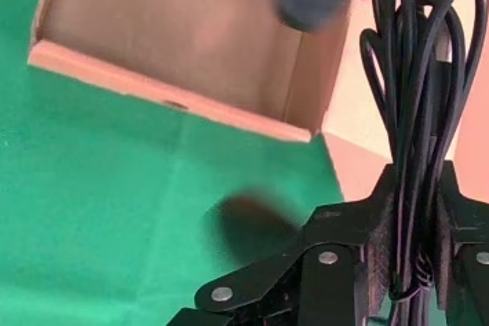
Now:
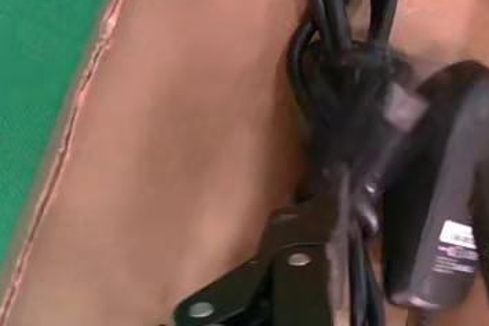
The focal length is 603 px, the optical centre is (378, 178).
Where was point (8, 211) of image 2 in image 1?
out of view
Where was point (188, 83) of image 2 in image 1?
out of view
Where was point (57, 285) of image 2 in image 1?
out of view
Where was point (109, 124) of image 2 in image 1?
out of view
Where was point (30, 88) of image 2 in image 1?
out of view
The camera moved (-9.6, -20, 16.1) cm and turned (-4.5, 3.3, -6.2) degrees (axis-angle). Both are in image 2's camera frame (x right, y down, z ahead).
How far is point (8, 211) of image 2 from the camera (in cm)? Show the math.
Same point in image 1: out of view, so can't triangulate
Depth ≈ 17.4 cm
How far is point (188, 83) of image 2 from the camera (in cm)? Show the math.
Same point in image 1: out of view, so can't triangulate
Depth ≈ 19.5 cm
